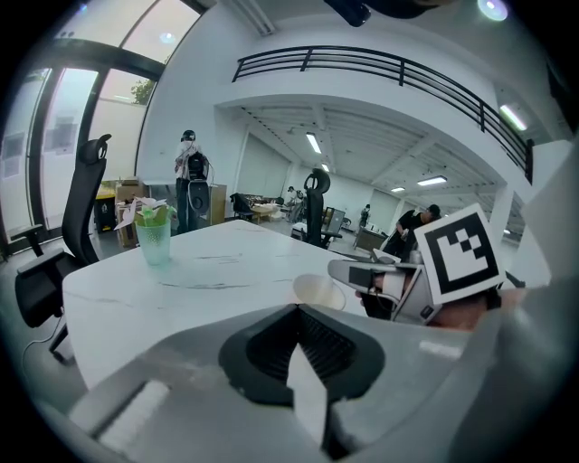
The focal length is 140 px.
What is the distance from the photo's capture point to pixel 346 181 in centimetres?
507.9

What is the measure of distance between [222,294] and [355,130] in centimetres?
337.2

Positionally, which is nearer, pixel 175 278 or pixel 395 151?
pixel 175 278

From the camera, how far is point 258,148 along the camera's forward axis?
366.9 cm

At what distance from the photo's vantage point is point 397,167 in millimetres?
2817

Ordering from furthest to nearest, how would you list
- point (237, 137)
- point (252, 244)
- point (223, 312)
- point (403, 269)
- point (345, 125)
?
point (237, 137) → point (345, 125) → point (252, 244) → point (223, 312) → point (403, 269)

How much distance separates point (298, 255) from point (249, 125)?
3980 mm

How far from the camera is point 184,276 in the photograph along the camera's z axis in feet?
0.82

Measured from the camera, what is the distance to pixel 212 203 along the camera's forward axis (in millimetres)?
2834

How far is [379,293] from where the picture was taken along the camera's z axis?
5.31 inches

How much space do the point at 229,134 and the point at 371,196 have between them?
17.152 feet

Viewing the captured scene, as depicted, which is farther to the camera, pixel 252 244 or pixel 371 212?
pixel 371 212

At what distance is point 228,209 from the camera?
346.8cm

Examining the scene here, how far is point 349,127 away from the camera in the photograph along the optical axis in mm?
2228

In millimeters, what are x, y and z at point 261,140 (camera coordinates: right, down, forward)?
(-914, -2848, 3623)

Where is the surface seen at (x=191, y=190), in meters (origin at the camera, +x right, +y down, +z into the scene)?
(-1.369, -0.598, 1.567)

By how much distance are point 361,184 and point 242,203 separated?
452.5 centimetres

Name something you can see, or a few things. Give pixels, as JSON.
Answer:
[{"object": "thin white strip", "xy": [307, 388]}]
